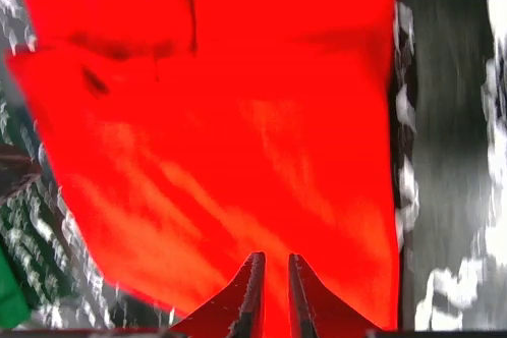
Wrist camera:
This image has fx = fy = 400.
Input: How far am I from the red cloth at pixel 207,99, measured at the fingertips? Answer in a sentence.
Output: The Euclidean distance from the gripper fingertips to the red cloth at pixel 207,99 is 4.1 inches.
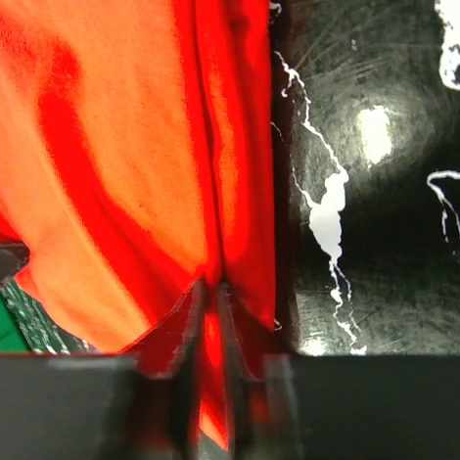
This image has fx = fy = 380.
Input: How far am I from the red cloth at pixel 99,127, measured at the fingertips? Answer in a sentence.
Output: The Euclidean distance from the gripper fingertips to the red cloth is 3.0 inches.
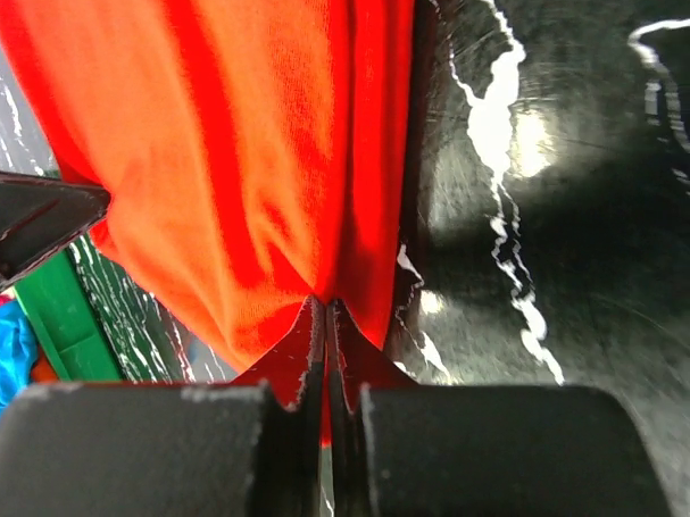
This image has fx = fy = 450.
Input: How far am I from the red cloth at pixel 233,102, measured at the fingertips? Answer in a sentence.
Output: The Euclidean distance from the gripper fingertips to the red cloth at pixel 233,102 is 3.0 inches.
